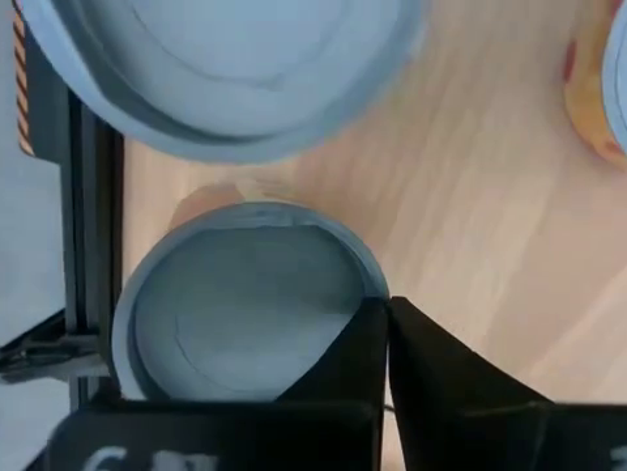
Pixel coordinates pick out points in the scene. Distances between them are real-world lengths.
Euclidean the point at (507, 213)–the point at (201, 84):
10.9 cm.
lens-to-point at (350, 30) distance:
6.2 cm.
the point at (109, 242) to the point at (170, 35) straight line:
17.5 cm.
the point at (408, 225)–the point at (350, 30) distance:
9.6 cm.
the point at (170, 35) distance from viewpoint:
7.3 cm.
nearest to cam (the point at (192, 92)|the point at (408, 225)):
The point at (192, 92).
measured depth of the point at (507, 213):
13.9 cm.
